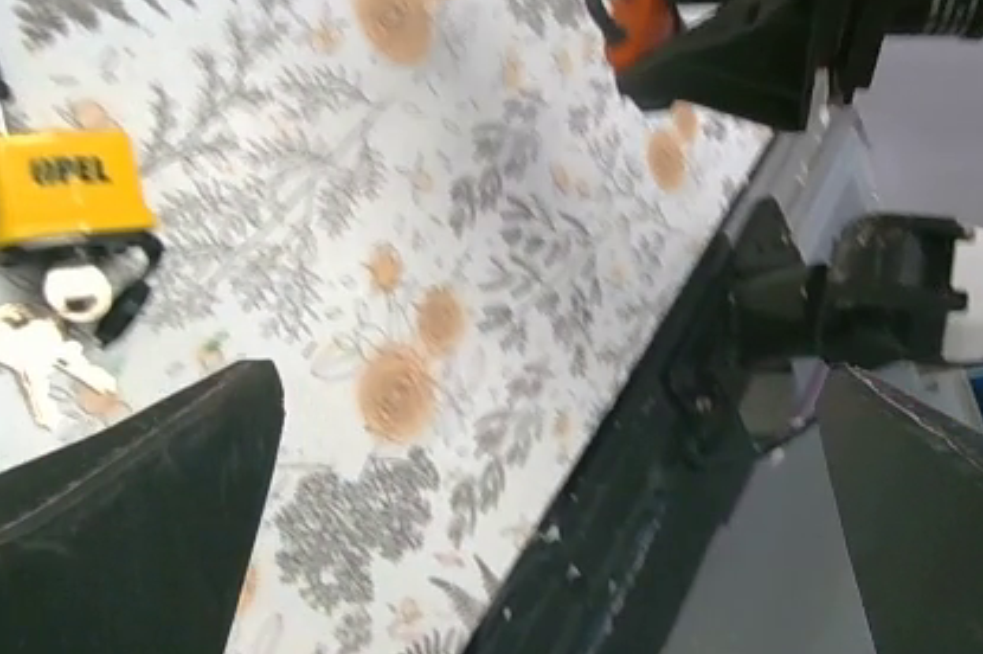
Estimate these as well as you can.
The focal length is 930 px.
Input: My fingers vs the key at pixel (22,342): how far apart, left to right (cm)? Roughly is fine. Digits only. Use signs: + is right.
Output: -17
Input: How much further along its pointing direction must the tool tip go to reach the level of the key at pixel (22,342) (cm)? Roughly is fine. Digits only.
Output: 9
